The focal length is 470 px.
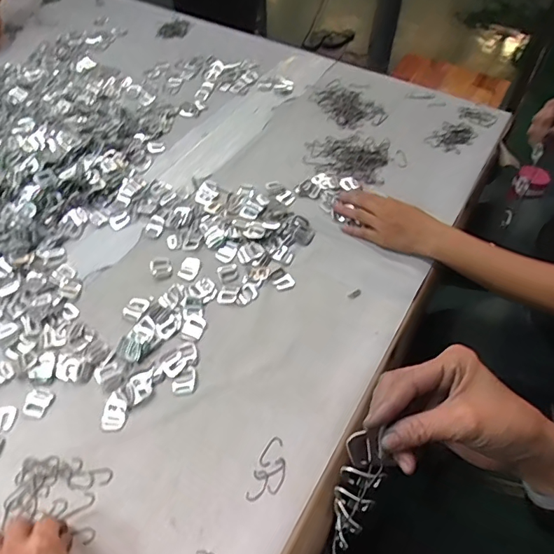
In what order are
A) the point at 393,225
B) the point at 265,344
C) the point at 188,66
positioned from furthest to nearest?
the point at 188,66 > the point at 393,225 > the point at 265,344

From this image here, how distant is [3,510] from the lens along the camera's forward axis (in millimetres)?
463

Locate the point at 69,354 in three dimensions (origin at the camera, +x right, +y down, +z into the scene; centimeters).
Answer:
(-24.7, 9.2, 56.8)

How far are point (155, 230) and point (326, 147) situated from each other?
0.33 meters

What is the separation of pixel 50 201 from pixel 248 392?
1.386 feet

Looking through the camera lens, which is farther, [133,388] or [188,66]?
[188,66]

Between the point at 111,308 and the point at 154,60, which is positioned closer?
the point at 111,308

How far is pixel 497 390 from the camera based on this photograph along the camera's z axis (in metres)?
0.31

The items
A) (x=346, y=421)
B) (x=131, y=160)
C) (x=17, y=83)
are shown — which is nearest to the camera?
(x=346, y=421)

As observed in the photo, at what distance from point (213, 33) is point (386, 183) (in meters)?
0.56

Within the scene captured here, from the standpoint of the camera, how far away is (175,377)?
549 mm

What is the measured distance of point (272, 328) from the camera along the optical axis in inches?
23.21

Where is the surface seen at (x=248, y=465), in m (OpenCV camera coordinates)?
(-0.029, 0.196, 0.491)

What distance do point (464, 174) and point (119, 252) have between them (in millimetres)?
604

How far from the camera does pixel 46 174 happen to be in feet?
2.33

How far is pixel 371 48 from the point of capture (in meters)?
2.21

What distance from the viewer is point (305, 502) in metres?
0.47

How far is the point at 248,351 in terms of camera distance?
1.864 feet

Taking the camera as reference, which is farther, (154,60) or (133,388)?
(154,60)

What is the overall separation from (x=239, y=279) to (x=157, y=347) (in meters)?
0.14

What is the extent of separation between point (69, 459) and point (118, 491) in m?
0.06

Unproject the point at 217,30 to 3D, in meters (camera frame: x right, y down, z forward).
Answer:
(-0.129, -0.536, 1.038)

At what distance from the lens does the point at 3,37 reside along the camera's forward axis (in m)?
1.05
